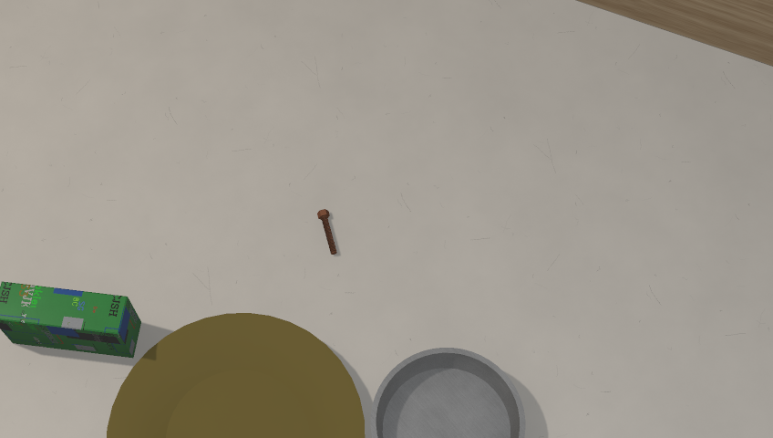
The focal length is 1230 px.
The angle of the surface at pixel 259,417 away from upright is 90 deg.
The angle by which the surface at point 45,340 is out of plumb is 0 deg.
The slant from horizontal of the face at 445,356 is 79 deg.
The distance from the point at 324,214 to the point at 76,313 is 19.9 cm.
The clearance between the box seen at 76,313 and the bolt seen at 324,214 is 14.8 cm.
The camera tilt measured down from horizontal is 66 deg.
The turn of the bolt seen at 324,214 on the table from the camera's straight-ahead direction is 15 deg.
